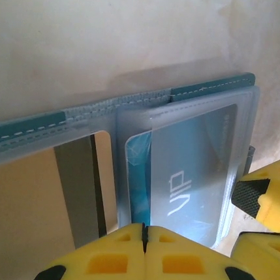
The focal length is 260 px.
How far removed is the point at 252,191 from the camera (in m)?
0.128

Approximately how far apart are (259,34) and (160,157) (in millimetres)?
87

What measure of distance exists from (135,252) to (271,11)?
5.10 inches

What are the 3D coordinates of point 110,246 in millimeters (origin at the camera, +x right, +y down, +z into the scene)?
(-9, 31, 73)

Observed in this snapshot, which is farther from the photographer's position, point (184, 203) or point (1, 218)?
point (184, 203)

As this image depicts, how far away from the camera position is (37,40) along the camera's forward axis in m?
0.067

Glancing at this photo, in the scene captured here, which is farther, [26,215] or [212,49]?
[212,49]

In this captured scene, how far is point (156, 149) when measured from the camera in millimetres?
89

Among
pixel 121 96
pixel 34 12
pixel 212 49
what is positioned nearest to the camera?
pixel 34 12

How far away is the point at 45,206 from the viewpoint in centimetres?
8.1

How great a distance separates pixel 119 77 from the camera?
0.086 m

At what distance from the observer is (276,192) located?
12.5 cm

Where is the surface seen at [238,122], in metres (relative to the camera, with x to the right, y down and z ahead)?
(0.043, -0.008, 0.113)

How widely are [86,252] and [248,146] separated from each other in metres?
0.092

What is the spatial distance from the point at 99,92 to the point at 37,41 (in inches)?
0.93

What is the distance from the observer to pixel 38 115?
7.2 cm

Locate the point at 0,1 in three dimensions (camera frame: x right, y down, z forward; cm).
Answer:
(-3.2, -3.2, 5.9)

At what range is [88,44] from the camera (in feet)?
0.247

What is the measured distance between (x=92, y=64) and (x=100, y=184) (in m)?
0.041

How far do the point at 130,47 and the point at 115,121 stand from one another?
0.025m

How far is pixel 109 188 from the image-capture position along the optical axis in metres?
0.094

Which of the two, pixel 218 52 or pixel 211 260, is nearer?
pixel 211 260

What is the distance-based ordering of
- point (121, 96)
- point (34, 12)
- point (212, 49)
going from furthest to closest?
point (212, 49) > point (121, 96) > point (34, 12)
